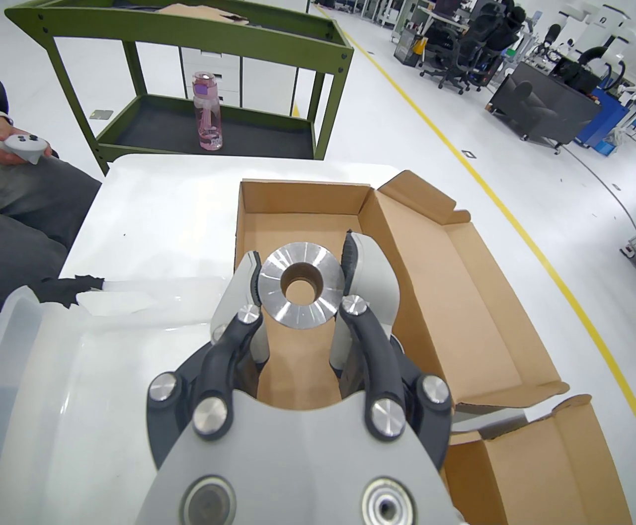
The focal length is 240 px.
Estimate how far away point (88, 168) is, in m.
1.18
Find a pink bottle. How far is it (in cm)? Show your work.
Pixel: (208, 112)
Edge pixels: (195, 113), (220, 109)
Size in the image = sqrt((220 - 195)**2 + (113 - 109)**2) = 25 px
Physical size ~ 7.6 cm
Distance = focal length * physical size / size in the image = 240 * 7.6 / 25 = 73.0 cm
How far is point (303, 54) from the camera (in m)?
0.49
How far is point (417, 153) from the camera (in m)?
1.91
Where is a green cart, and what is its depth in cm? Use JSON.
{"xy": [212, 35], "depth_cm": 45.1}
